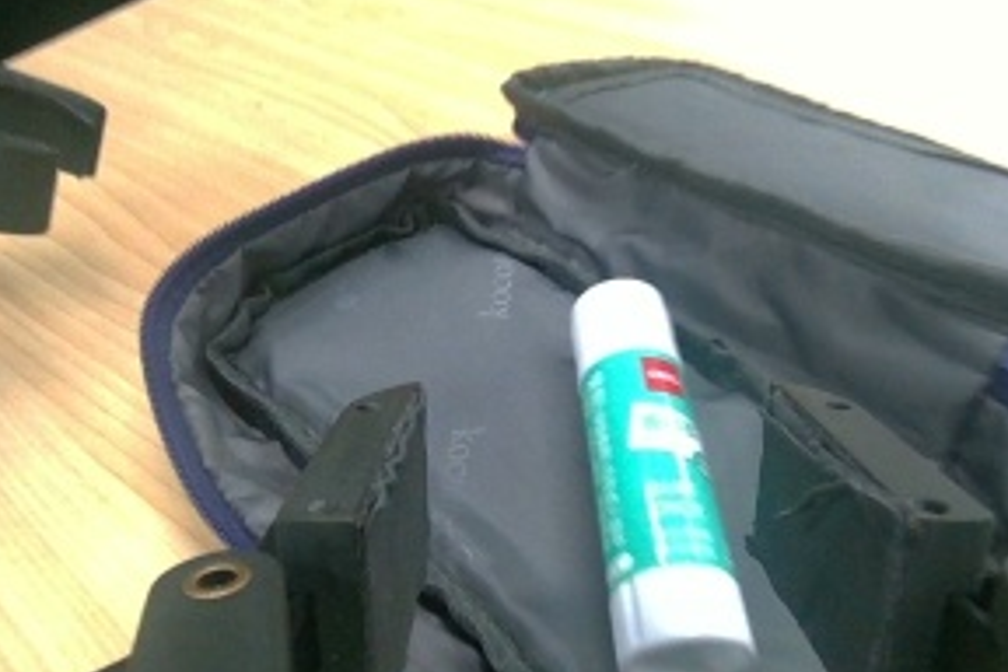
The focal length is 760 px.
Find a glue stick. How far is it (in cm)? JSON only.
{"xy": [684, 638], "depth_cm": 13.3}
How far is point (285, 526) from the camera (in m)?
0.071
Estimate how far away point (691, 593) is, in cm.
13.7
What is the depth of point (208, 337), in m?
0.210
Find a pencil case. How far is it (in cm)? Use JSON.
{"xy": [880, 271], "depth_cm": 17.4}
